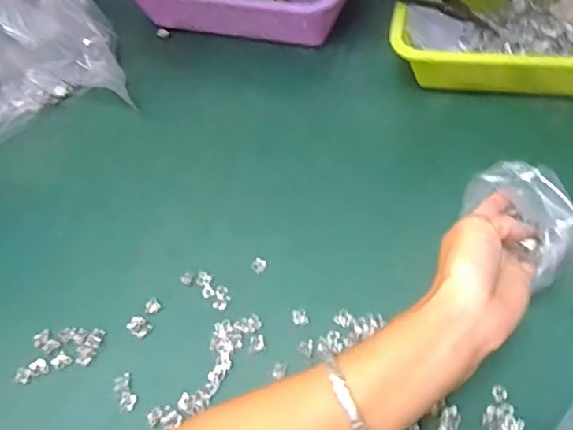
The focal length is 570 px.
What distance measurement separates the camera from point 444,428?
0.418 metres

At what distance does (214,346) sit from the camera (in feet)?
1.630

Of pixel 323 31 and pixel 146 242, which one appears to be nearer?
pixel 146 242

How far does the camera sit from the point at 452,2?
62.6 centimetres

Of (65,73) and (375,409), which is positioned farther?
(65,73)

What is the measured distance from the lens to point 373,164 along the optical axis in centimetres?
61.3

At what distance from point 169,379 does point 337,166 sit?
0.276 meters

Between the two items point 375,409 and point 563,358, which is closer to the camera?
point 375,409

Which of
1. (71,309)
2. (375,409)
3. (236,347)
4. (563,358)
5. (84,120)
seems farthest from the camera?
(84,120)

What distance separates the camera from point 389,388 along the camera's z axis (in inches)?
12.48

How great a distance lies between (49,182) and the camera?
0.654 meters

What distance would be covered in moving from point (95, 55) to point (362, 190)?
334 mm

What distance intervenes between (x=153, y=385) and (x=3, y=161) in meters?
0.345

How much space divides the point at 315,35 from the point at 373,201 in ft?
0.742

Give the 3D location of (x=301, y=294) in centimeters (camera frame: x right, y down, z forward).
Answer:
(1.6, 7.0, 51.3)

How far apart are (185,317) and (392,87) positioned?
1.113 ft

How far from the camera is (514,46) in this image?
601 mm

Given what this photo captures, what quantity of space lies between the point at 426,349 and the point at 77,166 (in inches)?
18.77

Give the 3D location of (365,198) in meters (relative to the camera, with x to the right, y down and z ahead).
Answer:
(0.083, -0.018, 0.581)

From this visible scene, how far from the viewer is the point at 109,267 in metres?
0.578

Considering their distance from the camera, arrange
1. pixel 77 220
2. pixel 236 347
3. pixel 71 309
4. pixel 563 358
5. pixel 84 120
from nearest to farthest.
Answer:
pixel 563 358 < pixel 236 347 < pixel 71 309 < pixel 77 220 < pixel 84 120

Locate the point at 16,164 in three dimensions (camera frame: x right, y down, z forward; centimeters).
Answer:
(-29.5, -5.9, 67.7)

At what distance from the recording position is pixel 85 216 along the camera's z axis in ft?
2.048
